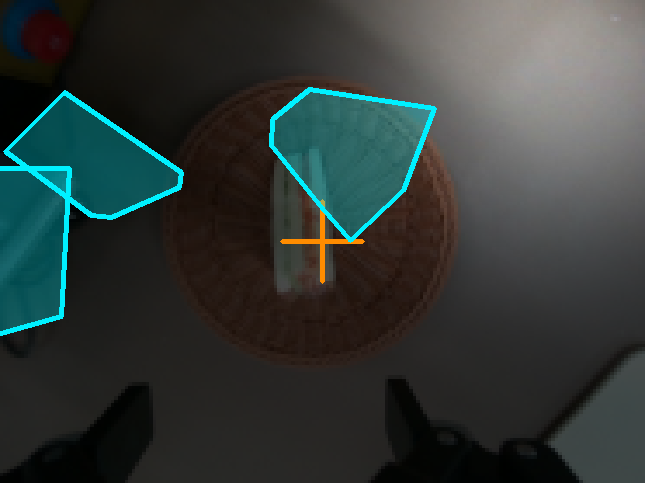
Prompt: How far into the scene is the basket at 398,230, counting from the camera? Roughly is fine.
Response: 17 inches

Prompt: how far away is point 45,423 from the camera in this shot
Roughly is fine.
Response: 21 inches

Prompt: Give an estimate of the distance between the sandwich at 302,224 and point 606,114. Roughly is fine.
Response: 13 inches

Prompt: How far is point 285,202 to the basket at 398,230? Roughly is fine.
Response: 5 inches

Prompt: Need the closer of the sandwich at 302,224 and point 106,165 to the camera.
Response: the sandwich at 302,224

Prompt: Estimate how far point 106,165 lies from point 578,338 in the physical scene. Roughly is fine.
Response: 23 inches

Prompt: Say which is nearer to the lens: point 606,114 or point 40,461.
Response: point 40,461

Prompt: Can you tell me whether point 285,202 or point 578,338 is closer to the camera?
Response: point 285,202

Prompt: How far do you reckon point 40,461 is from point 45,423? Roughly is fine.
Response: 22 inches

